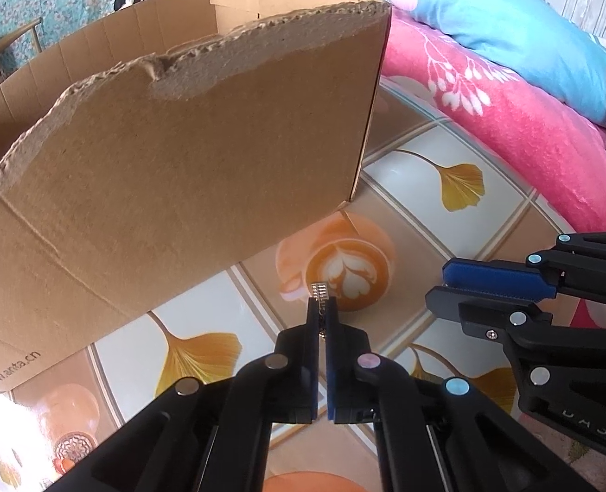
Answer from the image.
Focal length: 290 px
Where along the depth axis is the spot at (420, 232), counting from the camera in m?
0.155
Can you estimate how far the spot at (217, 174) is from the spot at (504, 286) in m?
0.132
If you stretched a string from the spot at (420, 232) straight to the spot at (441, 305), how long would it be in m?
0.051
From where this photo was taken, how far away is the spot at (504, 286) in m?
0.108
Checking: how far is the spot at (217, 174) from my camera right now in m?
0.093
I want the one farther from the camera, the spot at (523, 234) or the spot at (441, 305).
spot at (523, 234)
